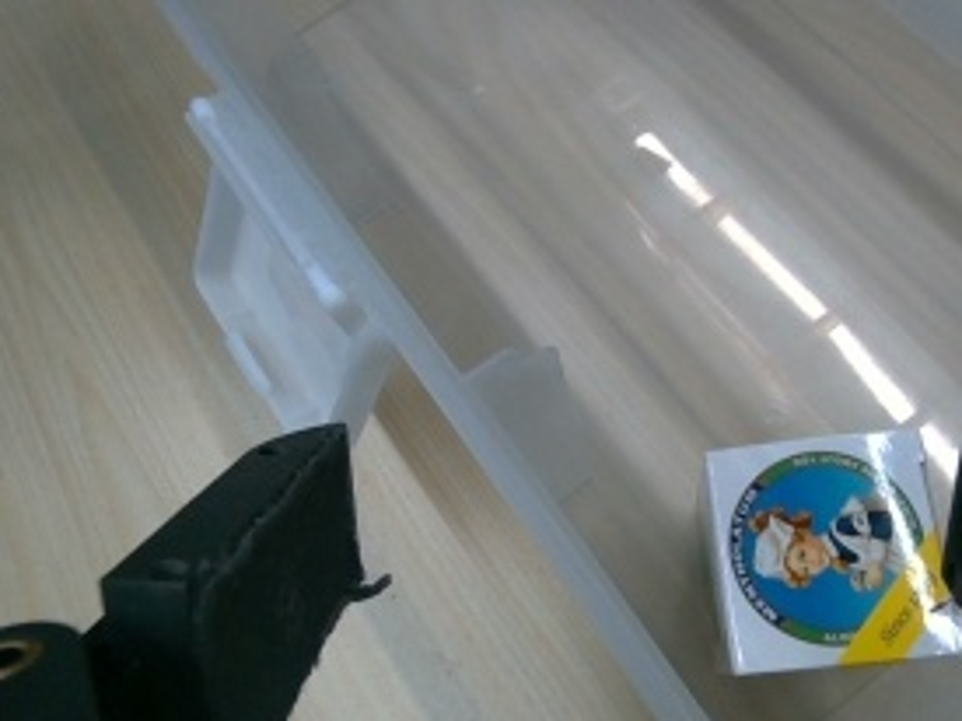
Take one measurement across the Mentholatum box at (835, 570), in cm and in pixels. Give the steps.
Real size ≈ 4.4 cm
Edges: (820, 437), (847, 663)
Apparent size = sqrt((847 - 820)^2 + (663 - 437)^2) = 228 px
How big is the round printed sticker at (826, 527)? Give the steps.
Real size ≈ 3.7 cm
Edges: (759, 614), (871, 471)
Apparent size = sqrt((871 - 759)^2 + (614 - 471)^2) = 182 px
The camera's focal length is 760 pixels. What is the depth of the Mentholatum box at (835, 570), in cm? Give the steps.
Depth = focal length * real size / apparent size = 760 * 4.4 / 228 = 14.7 cm
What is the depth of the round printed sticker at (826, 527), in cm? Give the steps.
Depth = focal length * real size / apparent size = 760 * 3.7 / 182 = 15.5 cm
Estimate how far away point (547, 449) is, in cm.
23.1
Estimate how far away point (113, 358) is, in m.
0.253
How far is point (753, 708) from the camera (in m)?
0.203
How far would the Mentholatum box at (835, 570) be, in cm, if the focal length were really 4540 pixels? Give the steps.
Depth = focal length * real size / apparent size = 4540 * 4.4 / 228 = 87.6 cm
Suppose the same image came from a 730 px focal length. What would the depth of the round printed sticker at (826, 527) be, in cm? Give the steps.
Depth = focal length * real size / apparent size = 730 * 3.7 / 182 = 14.8 cm
